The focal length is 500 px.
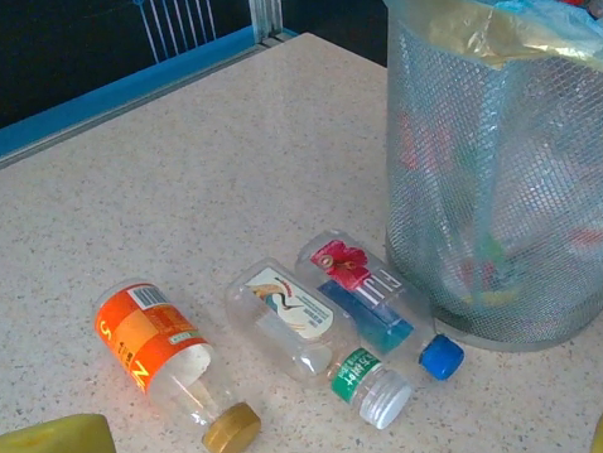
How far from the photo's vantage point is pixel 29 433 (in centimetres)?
8.4

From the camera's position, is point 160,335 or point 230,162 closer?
point 160,335

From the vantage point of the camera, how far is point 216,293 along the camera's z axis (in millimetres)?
468

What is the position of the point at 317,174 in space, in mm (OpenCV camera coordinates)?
(19, -59, 581)

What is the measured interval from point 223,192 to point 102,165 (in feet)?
0.525

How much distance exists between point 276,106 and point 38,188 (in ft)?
1.010

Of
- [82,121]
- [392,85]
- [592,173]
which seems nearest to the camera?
[592,173]

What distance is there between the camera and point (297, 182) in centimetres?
57.4

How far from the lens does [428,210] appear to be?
34.9 centimetres

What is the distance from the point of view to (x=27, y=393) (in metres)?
0.407

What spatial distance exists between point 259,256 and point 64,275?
0.187 metres

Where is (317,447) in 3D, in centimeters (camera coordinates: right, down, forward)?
(1.2, 16.5, 36.0)

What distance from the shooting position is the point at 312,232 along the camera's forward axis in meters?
0.517

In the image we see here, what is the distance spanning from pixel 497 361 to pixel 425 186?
17.4 centimetres

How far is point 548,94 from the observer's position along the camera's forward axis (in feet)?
0.755

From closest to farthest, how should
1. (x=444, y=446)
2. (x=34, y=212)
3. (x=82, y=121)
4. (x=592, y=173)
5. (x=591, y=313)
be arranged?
(x=592, y=173) → (x=444, y=446) → (x=591, y=313) → (x=34, y=212) → (x=82, y=121)

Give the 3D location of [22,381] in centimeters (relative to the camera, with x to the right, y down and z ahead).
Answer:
(-22.8, 12.8, 41.5)

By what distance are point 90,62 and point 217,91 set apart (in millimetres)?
185

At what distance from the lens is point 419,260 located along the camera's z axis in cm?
38.9

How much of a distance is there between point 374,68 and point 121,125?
1.204ft

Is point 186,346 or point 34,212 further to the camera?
point 34,212

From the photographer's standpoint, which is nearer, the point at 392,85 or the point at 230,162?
the point at 392,85

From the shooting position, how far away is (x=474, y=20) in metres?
0.221
